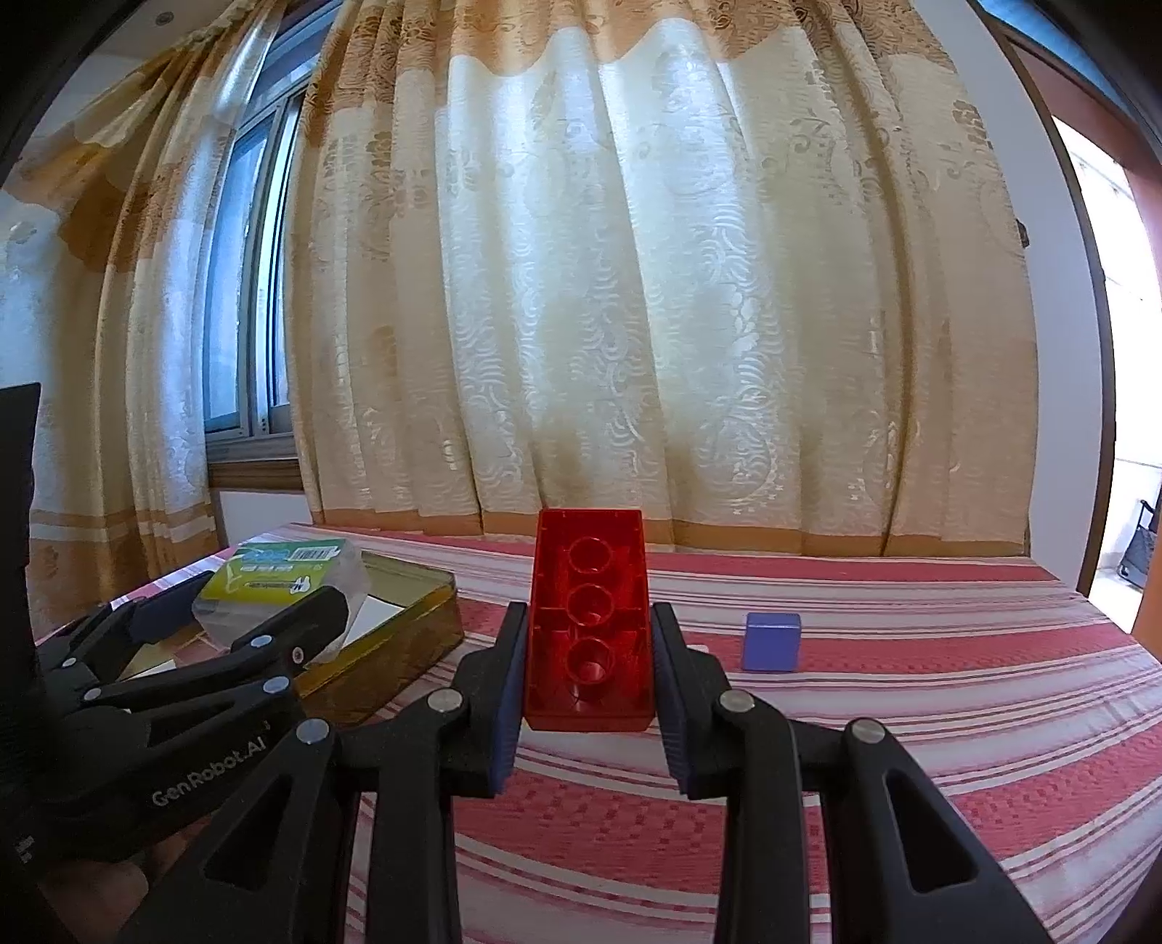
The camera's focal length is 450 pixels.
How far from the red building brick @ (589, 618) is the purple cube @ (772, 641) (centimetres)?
21.0 centimetres
